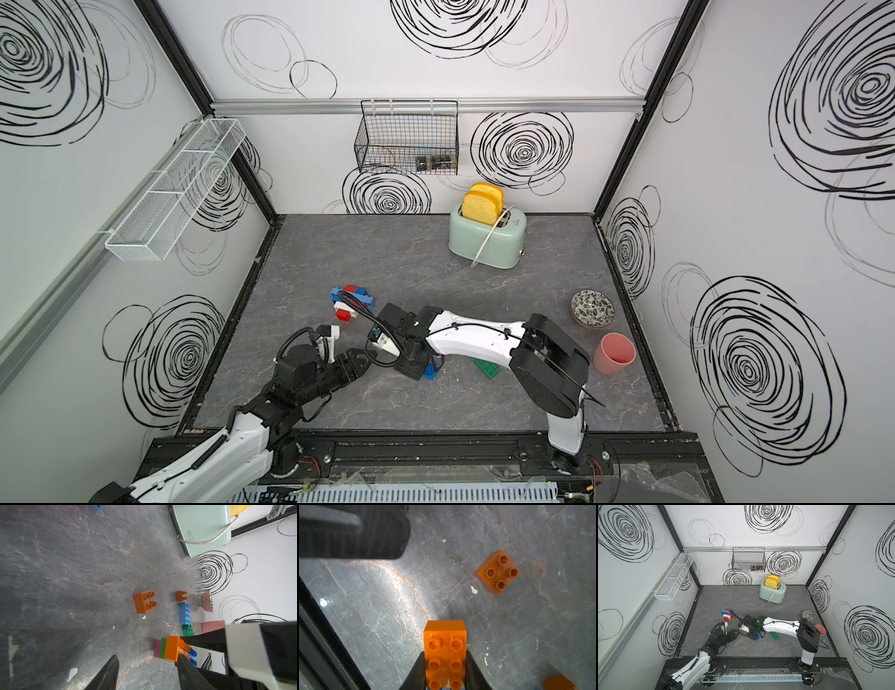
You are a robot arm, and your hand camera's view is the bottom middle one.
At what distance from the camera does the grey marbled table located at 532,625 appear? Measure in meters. 0.139
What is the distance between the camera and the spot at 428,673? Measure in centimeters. 8.1
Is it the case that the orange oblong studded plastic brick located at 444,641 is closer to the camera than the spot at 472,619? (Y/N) Y
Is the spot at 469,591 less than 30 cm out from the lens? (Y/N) Y
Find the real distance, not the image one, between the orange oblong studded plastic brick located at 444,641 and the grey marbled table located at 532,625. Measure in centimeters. 13.2
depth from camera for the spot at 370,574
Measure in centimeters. 12.4
